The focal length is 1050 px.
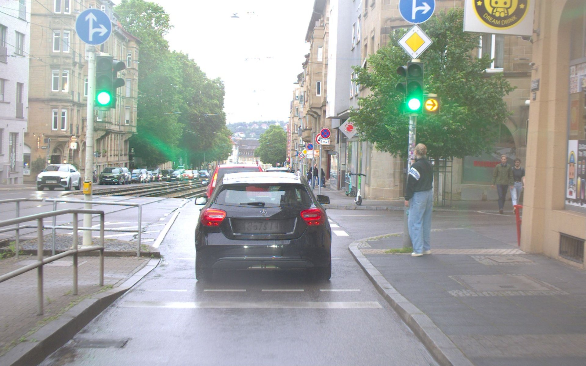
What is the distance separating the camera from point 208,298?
12219 millimetres

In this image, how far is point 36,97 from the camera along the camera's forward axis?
7794 centimetres

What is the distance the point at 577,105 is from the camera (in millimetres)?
15348

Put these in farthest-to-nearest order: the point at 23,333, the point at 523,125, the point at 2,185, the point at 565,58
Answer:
1. the point at 2,185
2. the point at 523,125
3. the point at 565,58
4. the point at 23,333

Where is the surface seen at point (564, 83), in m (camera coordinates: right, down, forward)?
(4.01, -1.40, 15.34)

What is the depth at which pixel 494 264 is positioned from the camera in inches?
577

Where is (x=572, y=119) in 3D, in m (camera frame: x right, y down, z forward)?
(4.14, -0.87, 15.38)

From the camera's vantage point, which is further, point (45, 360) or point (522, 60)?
point (522, 60)

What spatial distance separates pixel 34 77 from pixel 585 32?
66.4 meters

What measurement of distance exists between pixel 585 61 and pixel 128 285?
7.33m

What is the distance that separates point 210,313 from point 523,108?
30775 millimetres

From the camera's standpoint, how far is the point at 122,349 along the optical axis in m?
8.76

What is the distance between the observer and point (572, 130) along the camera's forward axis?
50.4ft

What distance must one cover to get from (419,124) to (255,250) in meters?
22.2

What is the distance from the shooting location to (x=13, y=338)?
8196mm

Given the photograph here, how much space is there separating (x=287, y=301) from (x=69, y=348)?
155 inches

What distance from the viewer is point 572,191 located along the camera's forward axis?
15397mm

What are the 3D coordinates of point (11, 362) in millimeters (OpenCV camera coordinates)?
(-1947, 1266, 7289)

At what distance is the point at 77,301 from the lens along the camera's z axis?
34.5 ft

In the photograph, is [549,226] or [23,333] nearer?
[23,333]

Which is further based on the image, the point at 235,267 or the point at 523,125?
the point at 523,125

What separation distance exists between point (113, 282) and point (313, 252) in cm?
257

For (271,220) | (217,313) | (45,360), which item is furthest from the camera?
(271,220)
